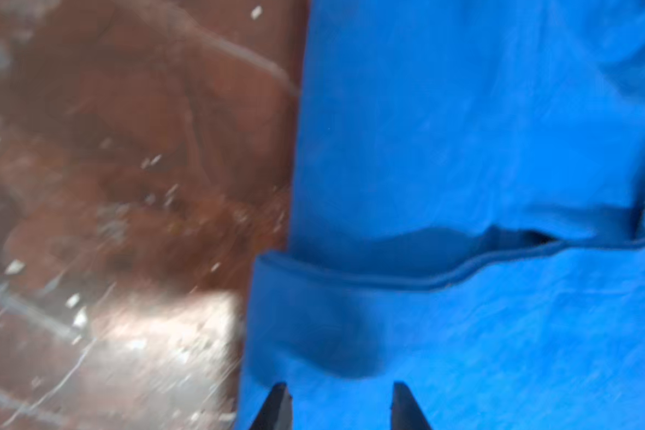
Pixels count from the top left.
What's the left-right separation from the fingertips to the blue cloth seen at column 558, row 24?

0.07 meters to the right

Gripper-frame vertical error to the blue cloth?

0.08 meters up

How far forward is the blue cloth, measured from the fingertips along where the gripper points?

roughly 0.06 meters

